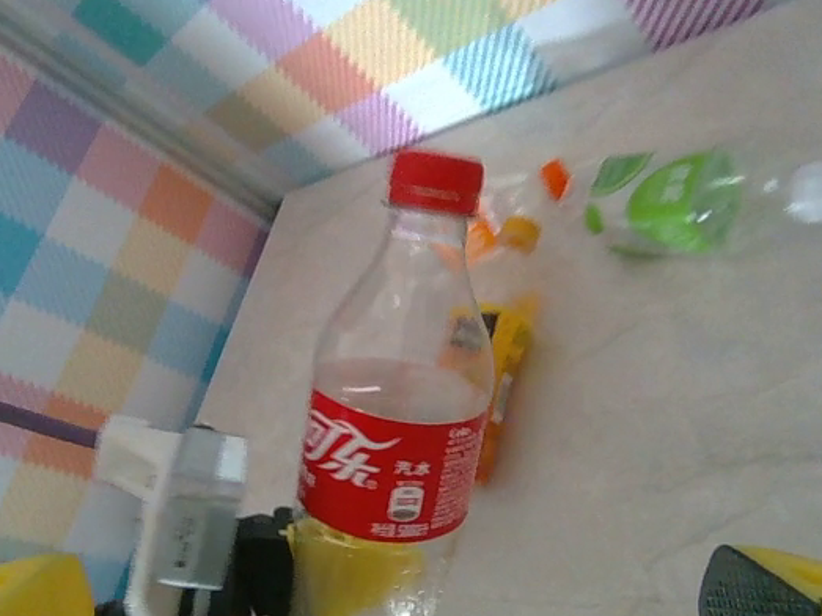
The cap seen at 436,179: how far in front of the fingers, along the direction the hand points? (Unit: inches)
5.0 in.
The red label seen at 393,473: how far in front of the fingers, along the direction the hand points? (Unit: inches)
3.6 in.
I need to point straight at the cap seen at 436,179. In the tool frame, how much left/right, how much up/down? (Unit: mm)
Right by 14 mm, up by 35 mm.
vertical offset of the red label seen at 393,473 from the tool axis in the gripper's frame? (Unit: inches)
Down by 2.0 in.
